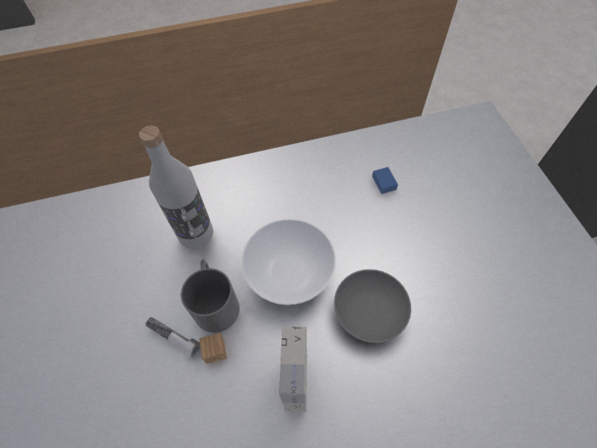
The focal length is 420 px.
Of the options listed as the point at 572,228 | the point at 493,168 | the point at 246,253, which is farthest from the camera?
the point at 493,168

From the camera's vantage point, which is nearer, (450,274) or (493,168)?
(450,274)

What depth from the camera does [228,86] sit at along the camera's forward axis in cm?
115.3

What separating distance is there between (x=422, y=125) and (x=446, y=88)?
4.569 ft

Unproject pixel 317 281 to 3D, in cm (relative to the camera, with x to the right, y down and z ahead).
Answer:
(3.7, 11.1, 80.0)

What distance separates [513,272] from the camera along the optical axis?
82.0 cm

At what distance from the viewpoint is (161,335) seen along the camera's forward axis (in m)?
0.753

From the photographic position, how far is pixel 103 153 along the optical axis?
123.3 cm

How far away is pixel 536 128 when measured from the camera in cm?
207.4

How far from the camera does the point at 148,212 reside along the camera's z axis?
91.0cm

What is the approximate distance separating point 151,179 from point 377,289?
0.457m

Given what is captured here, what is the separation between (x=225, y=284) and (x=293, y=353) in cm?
25.0

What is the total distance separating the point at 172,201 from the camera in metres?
0.712

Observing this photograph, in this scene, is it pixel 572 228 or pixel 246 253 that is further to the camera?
pixel 572 228

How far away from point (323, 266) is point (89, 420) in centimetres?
48.2

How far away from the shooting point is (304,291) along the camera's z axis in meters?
0.797

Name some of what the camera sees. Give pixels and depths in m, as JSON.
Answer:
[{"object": "bolt", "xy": [174, 337], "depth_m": 0.741}, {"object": "bottle", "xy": [176, 193], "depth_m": 0.701}, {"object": "bowl", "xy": [288, 261], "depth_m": 0.837}, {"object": "block", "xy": [213, 348], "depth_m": 0.718}]

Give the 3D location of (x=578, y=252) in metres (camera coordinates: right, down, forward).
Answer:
(0.566, 0.058, 0.840)
